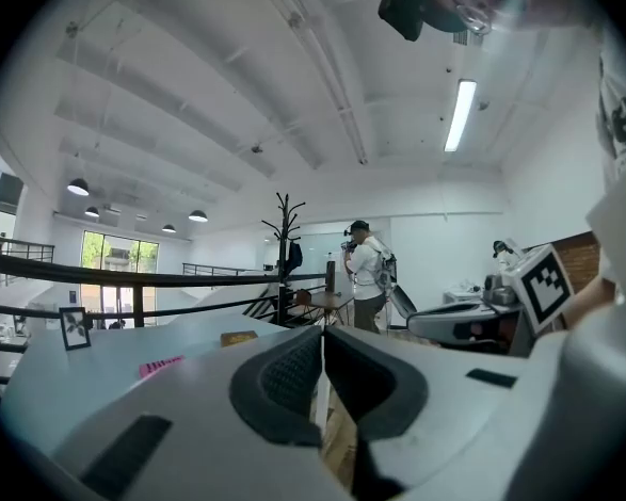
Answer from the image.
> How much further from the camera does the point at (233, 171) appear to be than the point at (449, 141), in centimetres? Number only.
236
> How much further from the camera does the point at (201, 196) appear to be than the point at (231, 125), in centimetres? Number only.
224
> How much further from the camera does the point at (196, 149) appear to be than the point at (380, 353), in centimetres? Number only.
288
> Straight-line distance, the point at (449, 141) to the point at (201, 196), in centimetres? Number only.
656
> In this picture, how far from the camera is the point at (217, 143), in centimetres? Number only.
273
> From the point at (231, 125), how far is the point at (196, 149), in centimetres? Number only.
125
